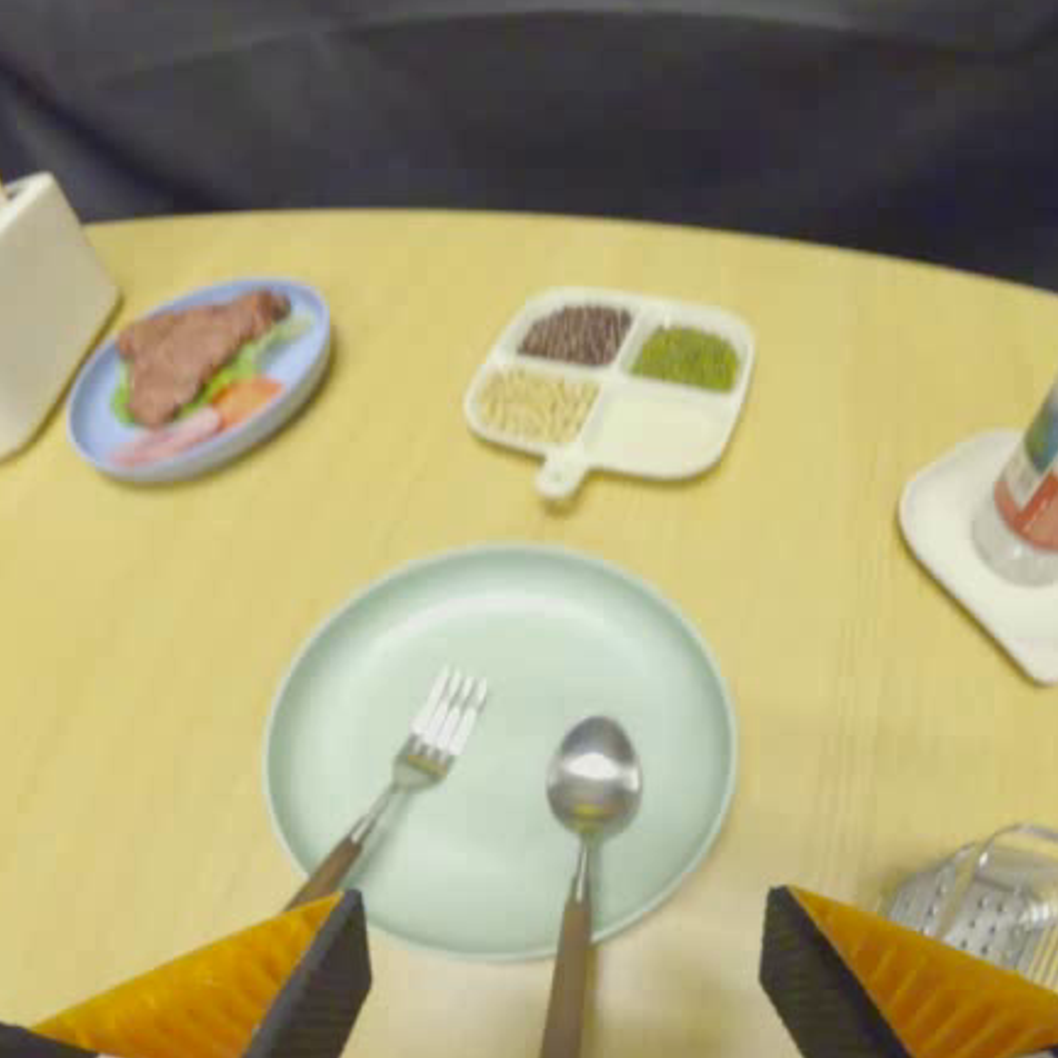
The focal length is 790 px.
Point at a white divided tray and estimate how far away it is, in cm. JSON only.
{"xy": [695, 443], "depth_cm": 43.6}
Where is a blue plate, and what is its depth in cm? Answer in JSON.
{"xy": [299, 375], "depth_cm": 45.0}
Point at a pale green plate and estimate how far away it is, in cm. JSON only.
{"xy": [516, 626], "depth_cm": 36.8}
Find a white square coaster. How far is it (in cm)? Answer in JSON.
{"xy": [1029, 602], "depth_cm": 36.6}
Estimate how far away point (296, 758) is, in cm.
32.1
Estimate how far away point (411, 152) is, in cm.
64.3
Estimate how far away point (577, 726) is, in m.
0.331
